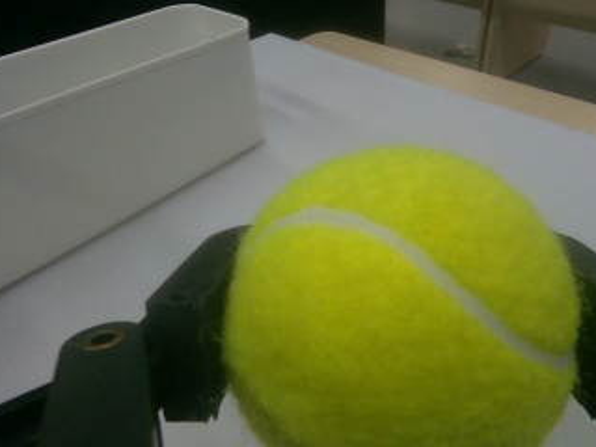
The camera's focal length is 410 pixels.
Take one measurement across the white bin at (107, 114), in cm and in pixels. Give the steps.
Real size ≈ 13.0 cm
Edges: (37, 47), (128, 214)
Apparent size = sqrt((128 - 37)^2 + (214 - 47)^2) = 190 px
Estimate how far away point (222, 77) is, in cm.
28.2
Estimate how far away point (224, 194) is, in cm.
29.9
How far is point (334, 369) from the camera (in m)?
0.052
